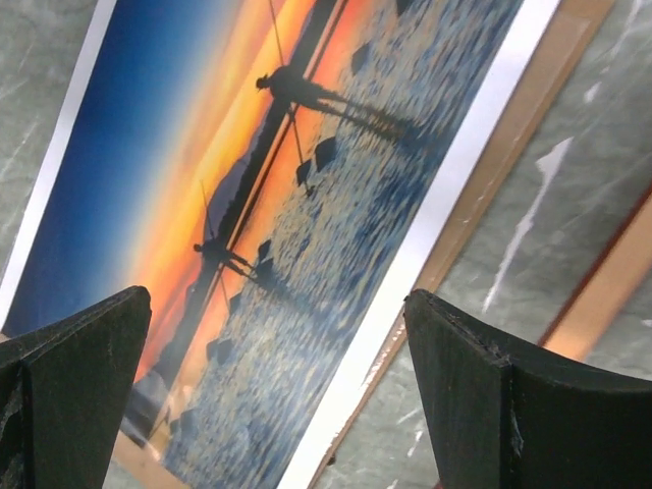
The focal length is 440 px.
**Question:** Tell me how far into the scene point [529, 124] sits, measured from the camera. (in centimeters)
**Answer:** About 23.9 centimeters.

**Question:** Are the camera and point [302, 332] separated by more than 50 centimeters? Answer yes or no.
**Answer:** no

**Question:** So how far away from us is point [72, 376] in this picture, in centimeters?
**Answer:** Roughly 9.4 centimeters from the viewpoint.

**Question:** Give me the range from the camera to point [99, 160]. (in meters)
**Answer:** The camera is 0.325 meters from point [99, 160].

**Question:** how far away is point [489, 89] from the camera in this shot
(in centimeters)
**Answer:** Around 24.2 centimeters.

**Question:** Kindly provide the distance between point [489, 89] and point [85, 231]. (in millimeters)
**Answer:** Around 298 millimeters, point to point.

